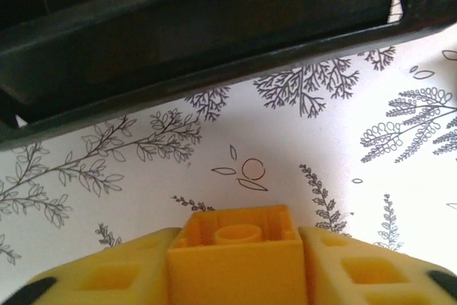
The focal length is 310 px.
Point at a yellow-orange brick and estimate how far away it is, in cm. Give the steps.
Pixel: (236, 254)
Opposite edges: (168, 265), (304, 261)
Apparent span = sqrt((304 - 168)**2 + (265 - 261)**2) = 136 px
Physical span ~ 3.3 cm
Distance = focal length * physical span / apparent span = 310 * 3.3 / 136 = 7.5 cm
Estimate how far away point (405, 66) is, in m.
0.098
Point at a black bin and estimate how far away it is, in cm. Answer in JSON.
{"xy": [184, 38], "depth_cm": 6.4}
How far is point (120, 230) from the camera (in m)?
0.106
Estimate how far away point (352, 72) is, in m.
0.099
